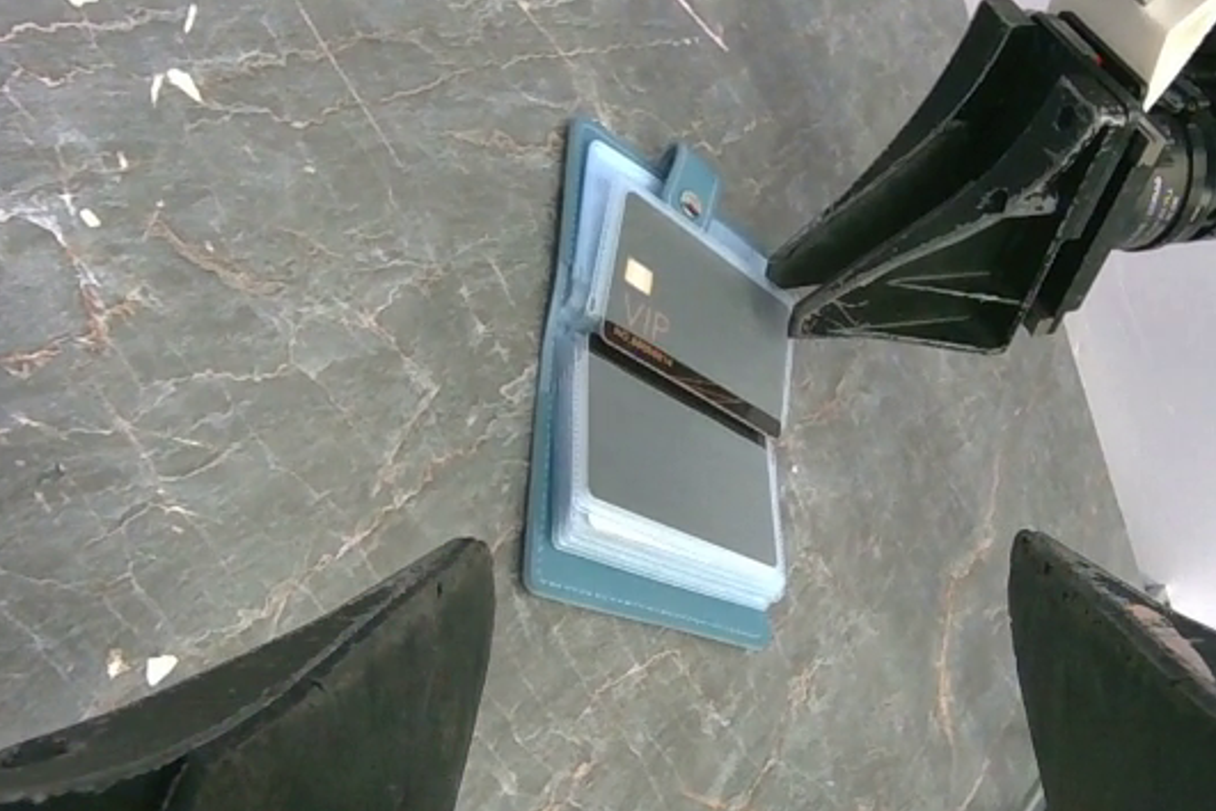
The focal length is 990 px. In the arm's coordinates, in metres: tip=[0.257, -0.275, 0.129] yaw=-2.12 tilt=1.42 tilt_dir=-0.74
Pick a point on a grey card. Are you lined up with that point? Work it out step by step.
Grey card: at (681, 473)
Spot straight below the gripper: (326, 670)
Error right in the image ≈ 0.092 m
Error up in the image ≈ 0.072 m
Image right, in the arm's axes = (cos(yaw), sin(yaw)) = (cos(-2.12), sin(-2.12)) = (-0.522, -0.853)
Image up, in the arm's axes = (-sin(yaw), cos(yaw)) = (0.853, -0.522)
Move = error right · image right + error up · image up = 0.092 · (-0.522, -0.853) + 0.072 · (0.853, -0.522) = (0.013, -0.116) m
Target = tip + move = (0.257, -0.275) + (0.013, -0.116) = (0.270, -0.391) m
Distance to move = √(0.013² + (-0.116)²) = 0.117 m
Lined up (within 0.02 m)? 0.117 ≥ 0.02, so no
